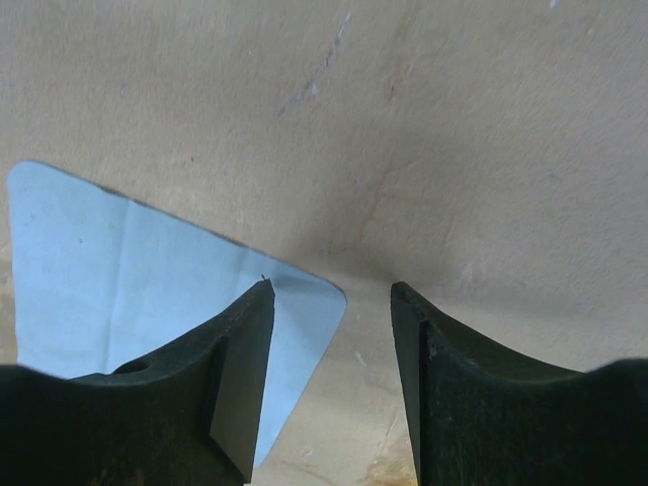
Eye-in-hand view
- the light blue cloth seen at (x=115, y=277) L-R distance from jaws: 9 cm to the left
